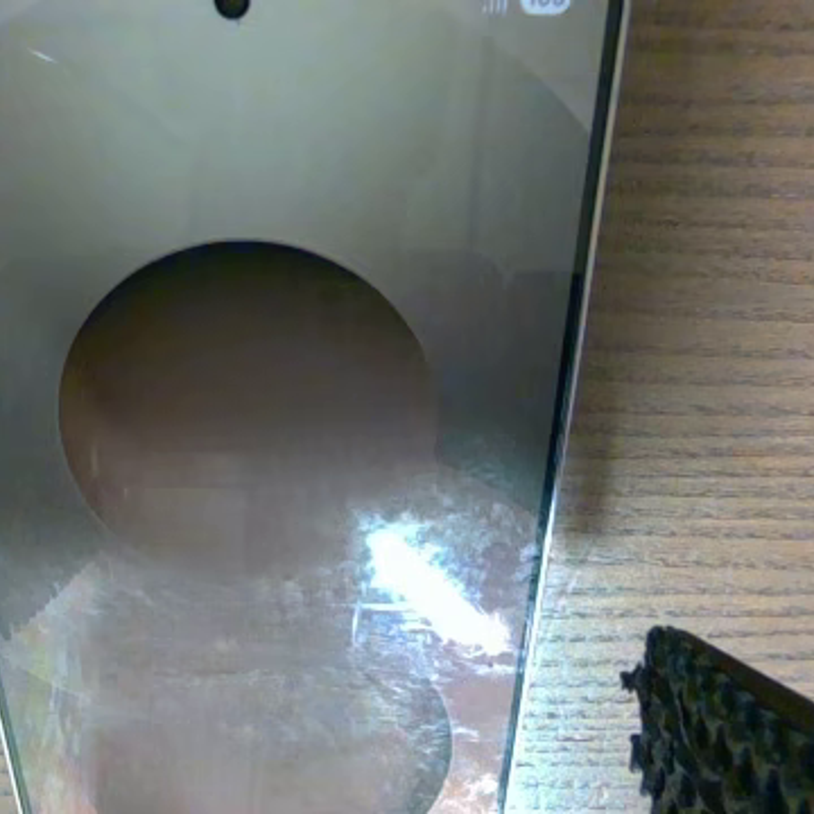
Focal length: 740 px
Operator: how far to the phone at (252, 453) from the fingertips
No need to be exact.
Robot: 3 cm in a straight line.
